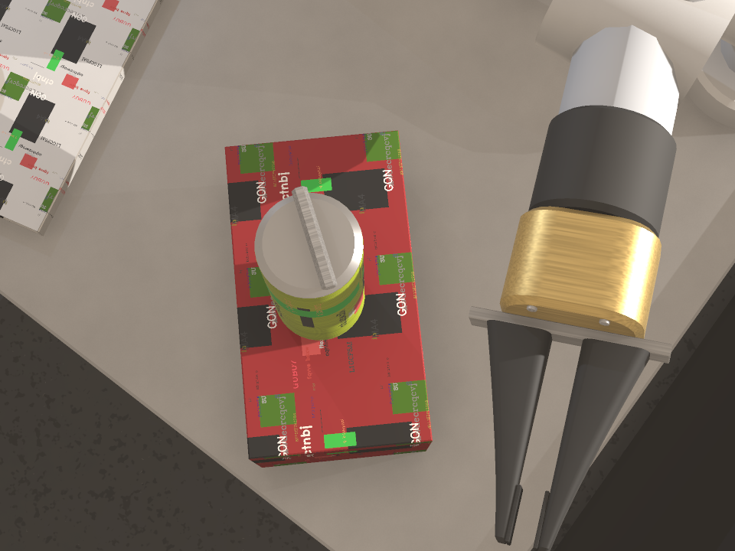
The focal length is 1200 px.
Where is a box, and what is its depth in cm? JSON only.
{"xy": [354, 368], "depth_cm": 70.0}
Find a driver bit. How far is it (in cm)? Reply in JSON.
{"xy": [314, 238], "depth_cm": 57.2}
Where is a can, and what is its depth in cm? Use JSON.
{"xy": [299, 271], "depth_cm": 57.5}
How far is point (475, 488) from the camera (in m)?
0.771
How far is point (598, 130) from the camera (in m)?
0.574
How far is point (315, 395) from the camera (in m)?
0.697
